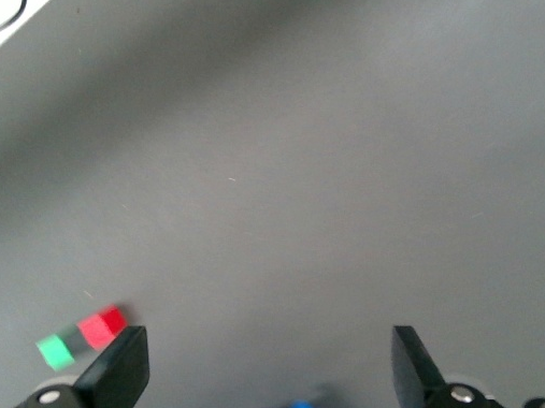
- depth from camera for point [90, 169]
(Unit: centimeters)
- 54.0 centimetres or so.
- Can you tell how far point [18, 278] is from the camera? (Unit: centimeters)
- It's about 58.5 centimetres away.
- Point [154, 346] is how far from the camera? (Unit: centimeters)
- It's 56.9 centimetres away.
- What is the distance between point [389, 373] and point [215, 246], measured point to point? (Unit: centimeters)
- Close to 27.1 centimetres.
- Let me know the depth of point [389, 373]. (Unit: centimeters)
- Point [389, 373] sits about 51.9 centimetres away.
